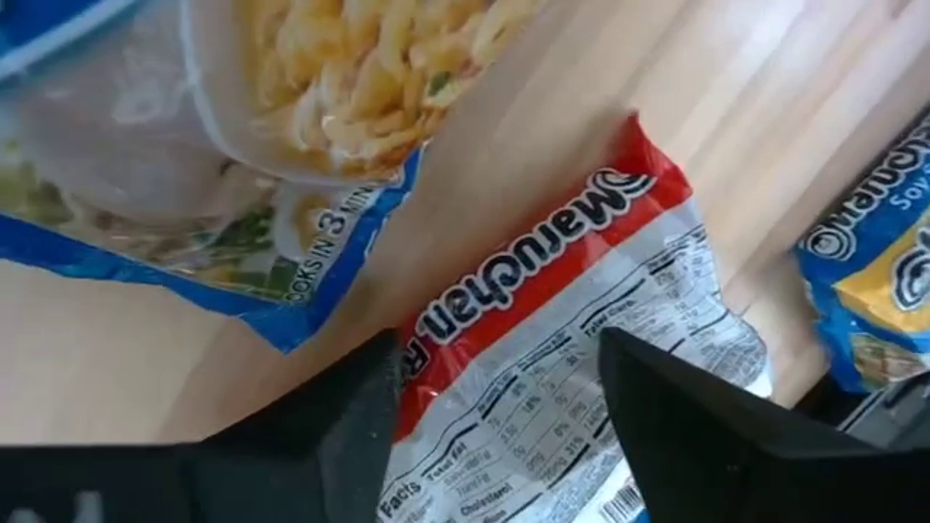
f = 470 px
Would you say the blue packet near 863,249 is less than 4 inches from the gripper's fingertips?
(A) No
(B) Yes
A
